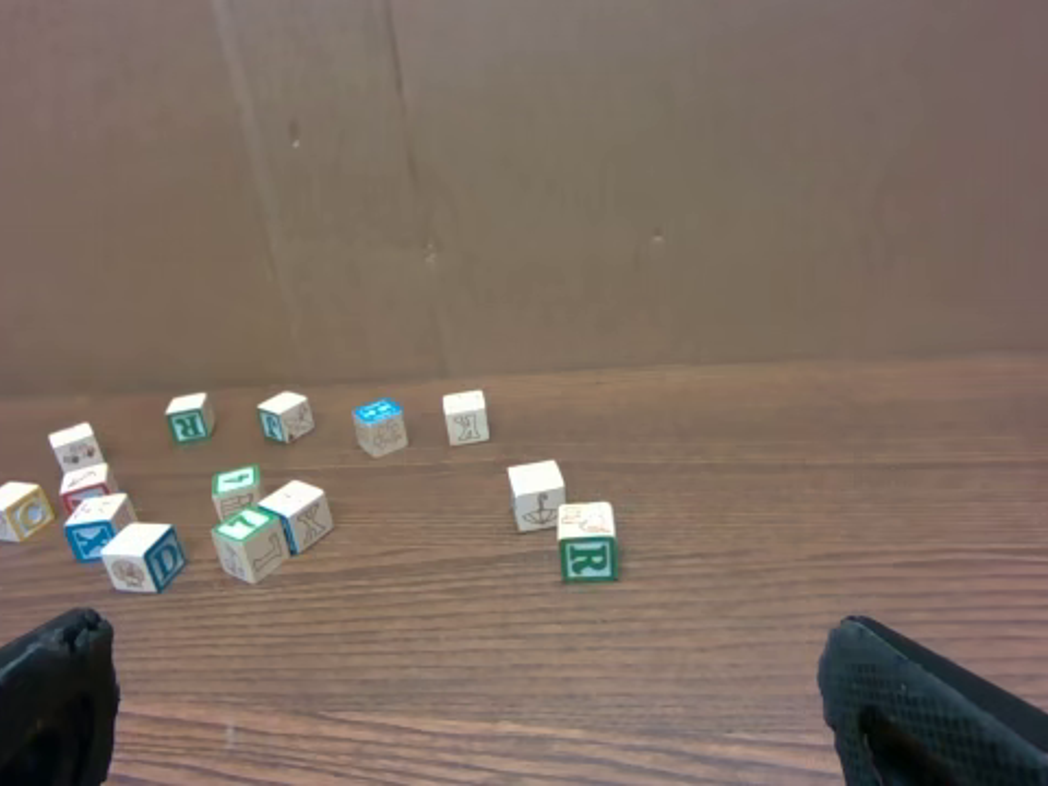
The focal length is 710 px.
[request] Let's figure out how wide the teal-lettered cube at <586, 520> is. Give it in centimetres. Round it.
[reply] 3 cm.
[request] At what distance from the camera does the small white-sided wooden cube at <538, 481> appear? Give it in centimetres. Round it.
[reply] 42 cm.
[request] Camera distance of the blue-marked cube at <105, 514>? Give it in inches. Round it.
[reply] 18 in.
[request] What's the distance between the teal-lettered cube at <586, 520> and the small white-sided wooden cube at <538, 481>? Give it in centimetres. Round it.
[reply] 5 cm.
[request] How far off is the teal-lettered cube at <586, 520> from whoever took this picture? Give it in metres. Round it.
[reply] 0.38 m.
